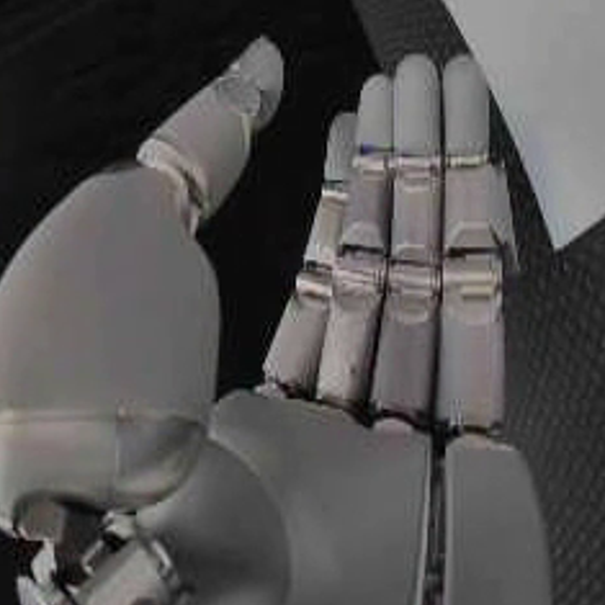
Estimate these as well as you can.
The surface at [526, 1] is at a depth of 124 millimetres.
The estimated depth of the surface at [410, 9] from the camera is 240 millimetres.
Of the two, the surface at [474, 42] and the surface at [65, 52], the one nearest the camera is the surface at [474, 42].
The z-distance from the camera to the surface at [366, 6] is 329 millimetres.
